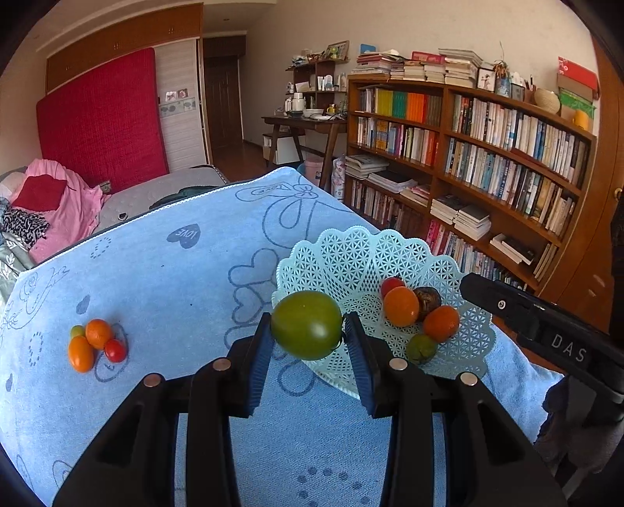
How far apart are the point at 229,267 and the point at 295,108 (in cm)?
217.5

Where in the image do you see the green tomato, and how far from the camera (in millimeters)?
(307, 325), 100 millimeters

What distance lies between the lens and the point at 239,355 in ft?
0.27

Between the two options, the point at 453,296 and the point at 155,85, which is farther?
the point at 155,85

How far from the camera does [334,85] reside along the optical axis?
5.755ft

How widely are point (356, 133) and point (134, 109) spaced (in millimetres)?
2497

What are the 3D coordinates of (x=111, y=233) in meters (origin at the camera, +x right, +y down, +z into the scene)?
(-0.430, -0.052, 0.388)

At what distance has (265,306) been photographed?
261 mm

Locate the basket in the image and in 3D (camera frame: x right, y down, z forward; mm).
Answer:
(351, 254), at (50, -4, 284)

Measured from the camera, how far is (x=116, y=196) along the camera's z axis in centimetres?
154.3

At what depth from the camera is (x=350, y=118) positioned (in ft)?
5.16

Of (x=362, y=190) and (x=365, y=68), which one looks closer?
(x=365, y=68)

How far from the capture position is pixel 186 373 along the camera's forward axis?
0.19m

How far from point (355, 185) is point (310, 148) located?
1.04 m

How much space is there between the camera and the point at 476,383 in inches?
2.22

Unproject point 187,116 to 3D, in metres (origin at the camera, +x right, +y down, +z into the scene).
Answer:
(-1.635, -1.891, 2.499)

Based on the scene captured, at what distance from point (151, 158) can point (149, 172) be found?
184 mm

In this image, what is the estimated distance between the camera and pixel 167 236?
370 millimetres
